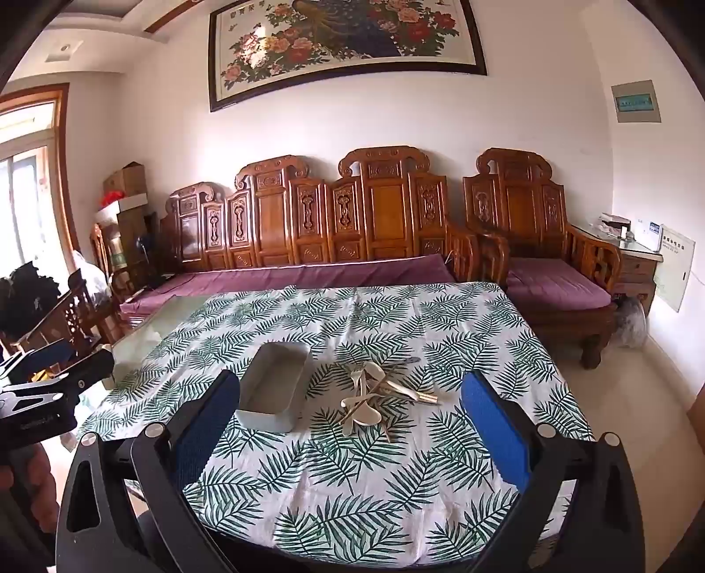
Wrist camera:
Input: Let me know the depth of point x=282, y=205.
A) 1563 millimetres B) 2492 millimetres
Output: A)
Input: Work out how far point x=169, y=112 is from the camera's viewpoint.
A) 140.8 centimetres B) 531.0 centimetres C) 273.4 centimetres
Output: A)
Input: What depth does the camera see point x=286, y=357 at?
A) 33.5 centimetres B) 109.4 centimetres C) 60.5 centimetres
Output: C)
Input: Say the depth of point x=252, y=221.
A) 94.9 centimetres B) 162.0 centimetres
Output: B)
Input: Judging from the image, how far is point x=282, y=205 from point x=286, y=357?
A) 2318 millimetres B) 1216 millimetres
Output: B)
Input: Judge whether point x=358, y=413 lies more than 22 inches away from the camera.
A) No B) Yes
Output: A)
